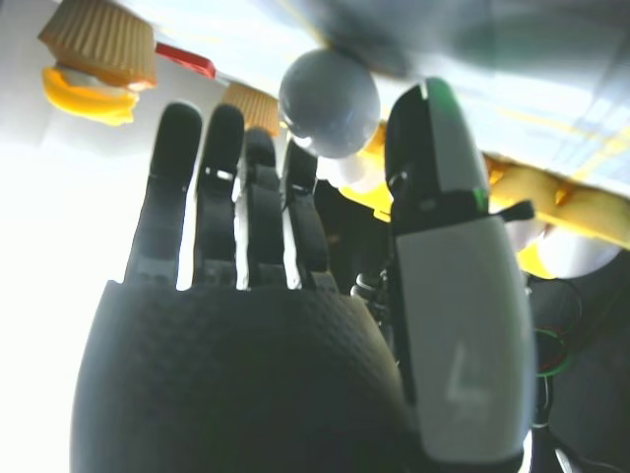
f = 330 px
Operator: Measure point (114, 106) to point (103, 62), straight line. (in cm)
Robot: 3.1 centimetres
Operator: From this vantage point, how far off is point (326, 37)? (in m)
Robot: 0.138 metres
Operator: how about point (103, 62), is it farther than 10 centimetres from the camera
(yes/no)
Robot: yes
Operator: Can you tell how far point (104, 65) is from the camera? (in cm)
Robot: 21.2 centimetres
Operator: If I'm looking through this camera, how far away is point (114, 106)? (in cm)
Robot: 23.4 centimetres
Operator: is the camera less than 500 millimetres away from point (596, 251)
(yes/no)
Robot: yes
